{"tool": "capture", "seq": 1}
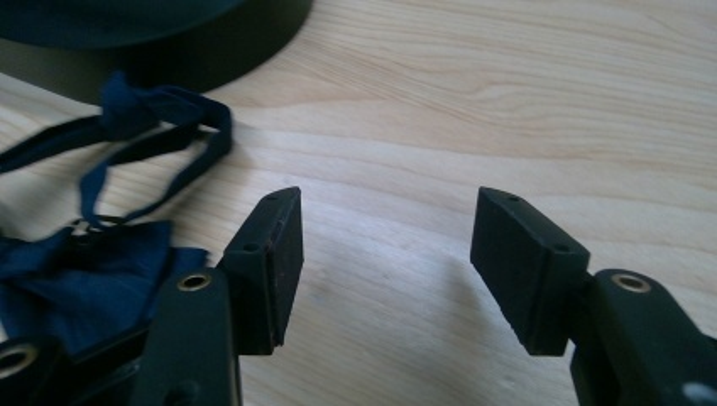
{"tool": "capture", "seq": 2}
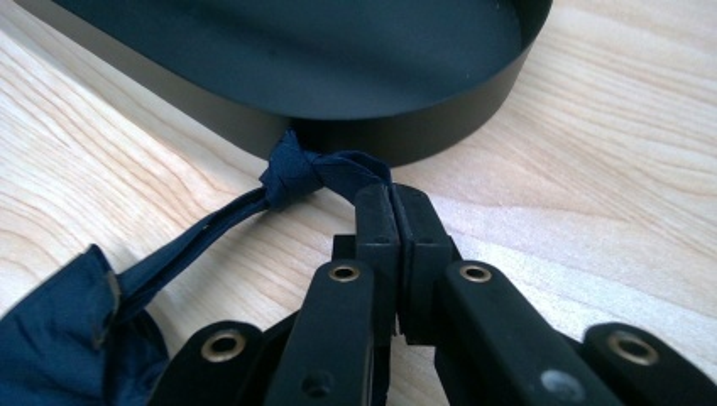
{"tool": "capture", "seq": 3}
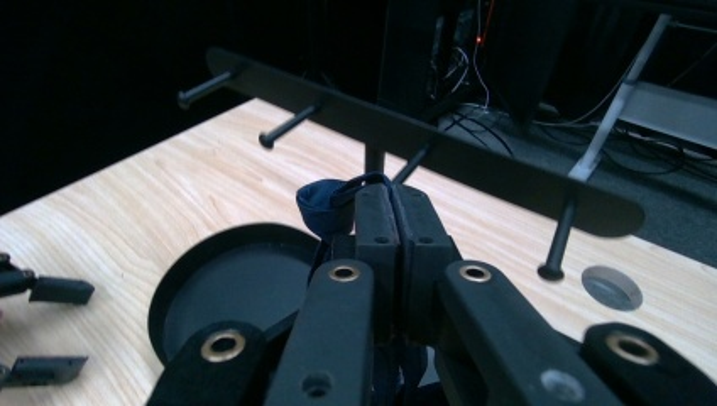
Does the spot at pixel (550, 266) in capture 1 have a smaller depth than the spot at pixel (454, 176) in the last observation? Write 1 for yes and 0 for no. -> 1
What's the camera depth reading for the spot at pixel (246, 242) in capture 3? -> 0.363 m.
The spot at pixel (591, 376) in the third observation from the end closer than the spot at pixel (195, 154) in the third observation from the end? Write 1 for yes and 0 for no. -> 1
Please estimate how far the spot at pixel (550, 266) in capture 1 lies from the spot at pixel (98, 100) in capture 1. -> 0.180 m.
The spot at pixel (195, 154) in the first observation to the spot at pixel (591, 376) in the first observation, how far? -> 0.140 m.
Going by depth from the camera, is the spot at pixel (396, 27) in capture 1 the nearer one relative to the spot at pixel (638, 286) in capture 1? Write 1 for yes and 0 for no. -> 0
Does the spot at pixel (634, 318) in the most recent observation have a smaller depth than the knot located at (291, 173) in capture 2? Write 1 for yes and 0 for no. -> 0
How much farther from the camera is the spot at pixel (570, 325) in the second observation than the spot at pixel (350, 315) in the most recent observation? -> 0.045 m.
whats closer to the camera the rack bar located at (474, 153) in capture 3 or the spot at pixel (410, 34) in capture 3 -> The rack bar located at (474, 153) in capture 3.
